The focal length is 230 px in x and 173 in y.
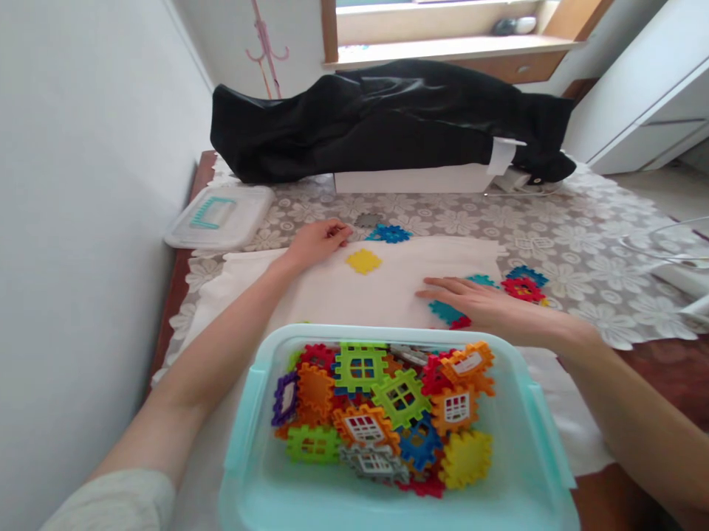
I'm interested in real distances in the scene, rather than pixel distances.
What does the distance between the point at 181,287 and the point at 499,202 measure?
2.260ft

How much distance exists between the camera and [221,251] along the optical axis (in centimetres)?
44.2

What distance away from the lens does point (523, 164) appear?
0.491 metres

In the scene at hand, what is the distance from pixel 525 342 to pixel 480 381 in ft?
0.242

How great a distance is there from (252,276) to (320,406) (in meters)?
0.257

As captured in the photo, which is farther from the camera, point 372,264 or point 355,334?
point 372,264

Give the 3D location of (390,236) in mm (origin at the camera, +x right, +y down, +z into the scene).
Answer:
(68, -74, 458)

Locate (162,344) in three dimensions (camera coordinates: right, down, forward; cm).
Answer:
(-29.6, 16.0, 34.8)

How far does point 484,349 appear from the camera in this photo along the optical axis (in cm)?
22.6

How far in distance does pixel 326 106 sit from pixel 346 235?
31.2 centimetres

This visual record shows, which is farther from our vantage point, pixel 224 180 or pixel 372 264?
pixel 224 180

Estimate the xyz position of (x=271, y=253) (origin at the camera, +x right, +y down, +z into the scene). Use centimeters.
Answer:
(-15.3, -2.9, 41.9)

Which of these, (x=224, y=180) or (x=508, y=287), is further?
(x=224, y=180)

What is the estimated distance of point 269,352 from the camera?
21.0 centimetres

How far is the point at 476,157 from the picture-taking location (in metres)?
0.416

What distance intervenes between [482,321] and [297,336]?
0.700ft

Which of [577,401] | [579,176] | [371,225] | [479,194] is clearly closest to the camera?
[577,401]

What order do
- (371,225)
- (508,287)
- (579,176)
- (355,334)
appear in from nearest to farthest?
(355,334)
(508,287)
(371,225)
(579,176)

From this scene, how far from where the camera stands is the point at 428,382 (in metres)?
0.218

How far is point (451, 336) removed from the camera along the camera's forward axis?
223mm

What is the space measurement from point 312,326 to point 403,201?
446mm

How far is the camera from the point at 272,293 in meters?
0.322

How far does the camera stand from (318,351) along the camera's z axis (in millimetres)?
277
